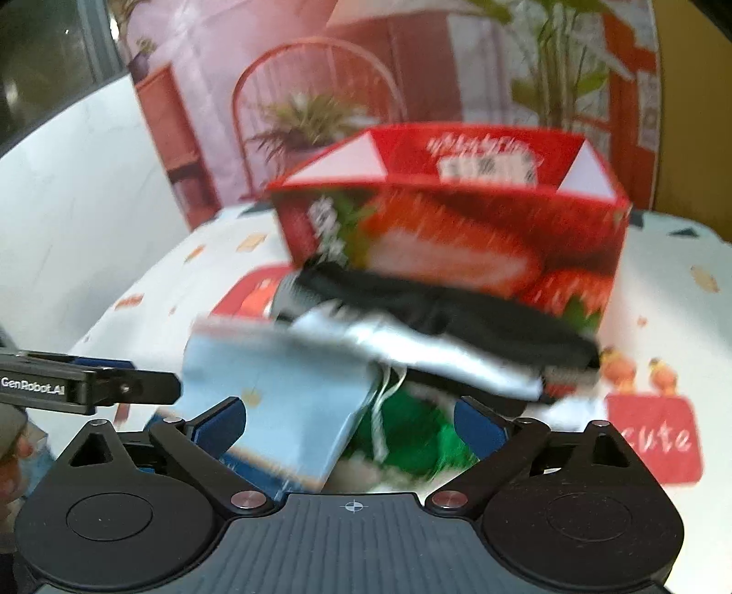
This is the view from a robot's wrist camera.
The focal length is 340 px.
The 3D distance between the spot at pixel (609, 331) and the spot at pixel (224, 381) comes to 329 millimetres.
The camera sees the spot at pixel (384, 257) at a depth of 289 millimetres.
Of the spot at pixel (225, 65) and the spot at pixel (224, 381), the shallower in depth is the spot at pixel (224, 381).
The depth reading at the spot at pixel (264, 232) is 536 millimetres.
